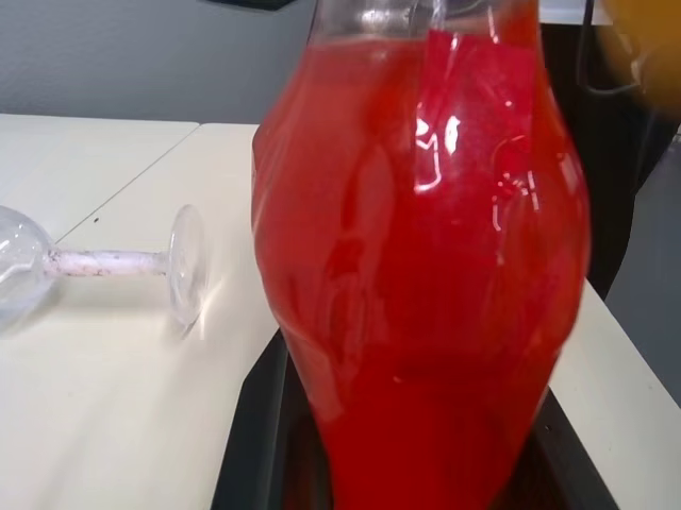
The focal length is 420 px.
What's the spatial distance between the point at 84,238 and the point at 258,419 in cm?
31.5
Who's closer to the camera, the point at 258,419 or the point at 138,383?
point at 258,419
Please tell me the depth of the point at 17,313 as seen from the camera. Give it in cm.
24.4
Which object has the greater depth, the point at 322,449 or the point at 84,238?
point at 84,238
